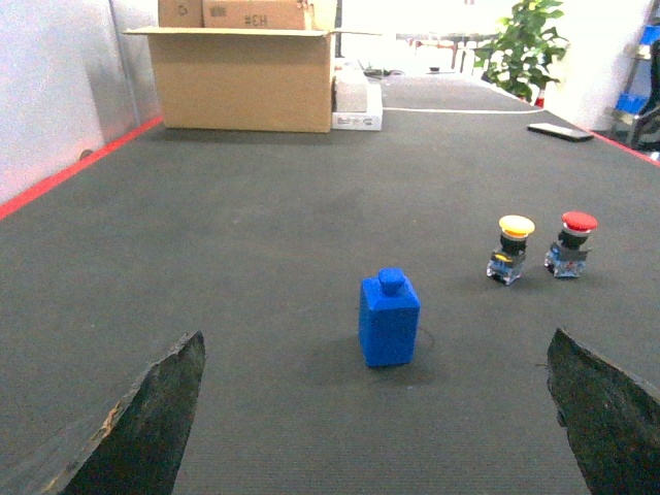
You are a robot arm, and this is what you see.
For this image, determine the depth of pixel (135, 413). In inches, please. Reply in plain English.
It's 2.8 inches away.
Depth of pixel (628, 153) from the viewer, in inches? Reply in plain English.
I'd say 41.1 inches.
Checking: how far is pixel (270, 29) from pixel (75, 19), in inches? Reply in plain English.
Looks like 16.7 inches.
